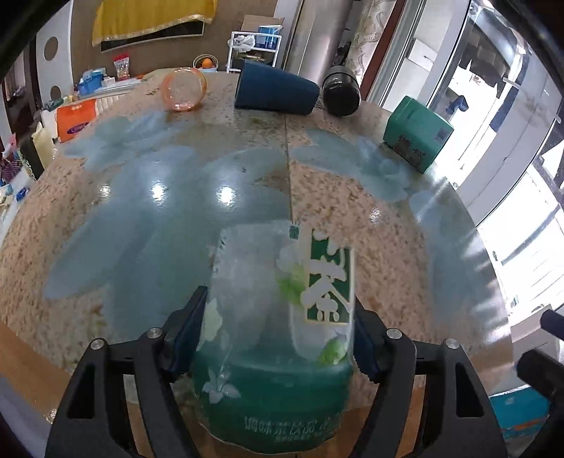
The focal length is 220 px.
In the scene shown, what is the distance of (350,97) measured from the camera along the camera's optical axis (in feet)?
0.952

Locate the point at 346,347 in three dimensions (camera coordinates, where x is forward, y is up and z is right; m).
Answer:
(0.070, -0.042, 0.026)

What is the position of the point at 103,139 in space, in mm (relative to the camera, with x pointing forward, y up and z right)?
(192, 123, -226)

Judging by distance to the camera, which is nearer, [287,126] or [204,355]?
[204,355]

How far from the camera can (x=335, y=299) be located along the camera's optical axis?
77 millimetres

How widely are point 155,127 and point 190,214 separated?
0.540 ft

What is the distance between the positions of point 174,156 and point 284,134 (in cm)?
13.4

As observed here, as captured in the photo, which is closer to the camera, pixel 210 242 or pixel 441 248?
pixel 210 242

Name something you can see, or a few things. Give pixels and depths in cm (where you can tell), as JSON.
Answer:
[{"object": "black cup", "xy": [340, 92], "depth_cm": 28.8}, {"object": "granite table", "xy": [352, 197], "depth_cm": 20.1}, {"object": "dark blue cup", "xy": [275, 92], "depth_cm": 24.7}, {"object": "orange glass cup", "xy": [183, 90]}, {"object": "clear green glass cup", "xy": [278, 338]}]

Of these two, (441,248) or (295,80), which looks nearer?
(441,248)

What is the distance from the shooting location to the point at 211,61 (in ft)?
4.046

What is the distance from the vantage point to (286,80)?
9.54 inches

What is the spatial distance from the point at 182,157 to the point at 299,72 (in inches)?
57.17

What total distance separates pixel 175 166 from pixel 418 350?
22.1 centimetres

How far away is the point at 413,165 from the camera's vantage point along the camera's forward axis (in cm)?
28.6

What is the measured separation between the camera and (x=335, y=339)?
0.070m

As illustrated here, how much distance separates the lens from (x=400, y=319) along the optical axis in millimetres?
134

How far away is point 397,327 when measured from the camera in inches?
5.12
